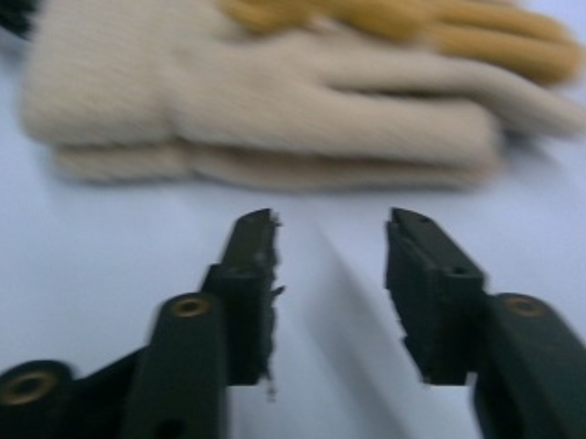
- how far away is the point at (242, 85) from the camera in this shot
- Around 13.4 centimetres.
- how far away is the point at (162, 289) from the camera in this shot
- Around 13.5 centimetres.
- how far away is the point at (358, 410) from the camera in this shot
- Around 11.7 centimetres.
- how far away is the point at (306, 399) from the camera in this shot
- Around 11.8 centimetres.
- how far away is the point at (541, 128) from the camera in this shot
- Around 15.3 centimetres.
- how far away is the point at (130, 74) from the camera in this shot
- Around 14.1 centimetres.
